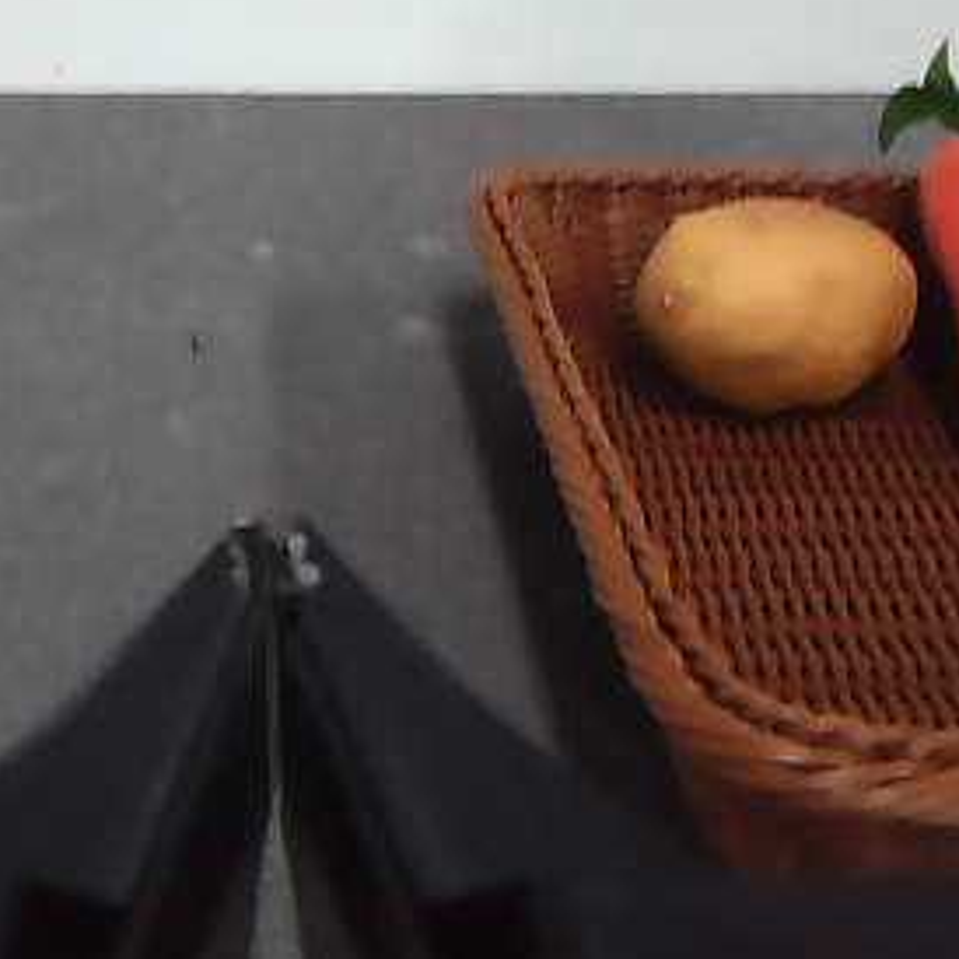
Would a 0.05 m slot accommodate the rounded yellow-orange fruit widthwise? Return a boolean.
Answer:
false
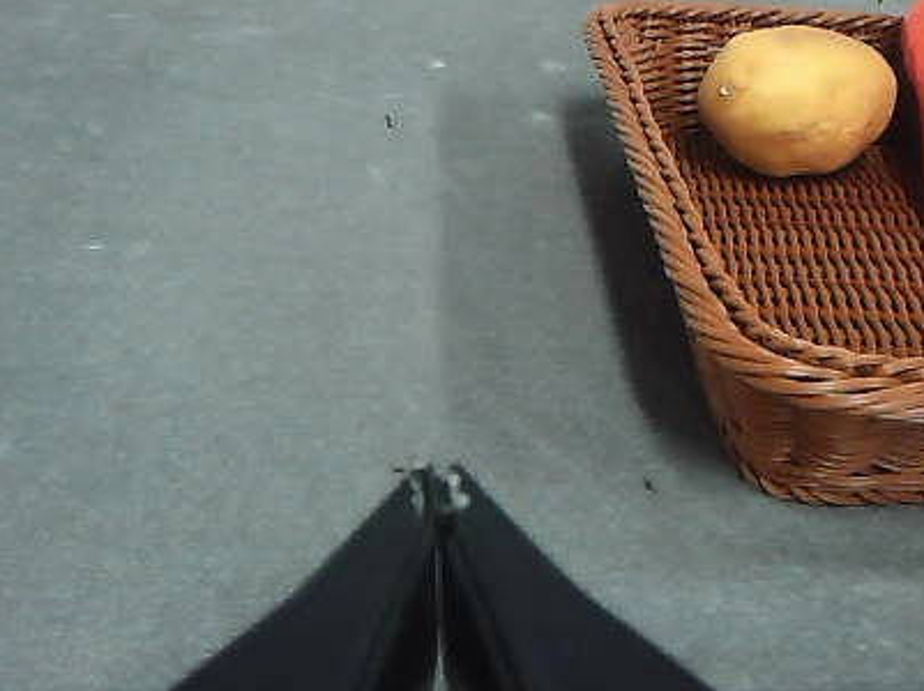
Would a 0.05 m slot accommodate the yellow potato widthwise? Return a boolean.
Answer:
false
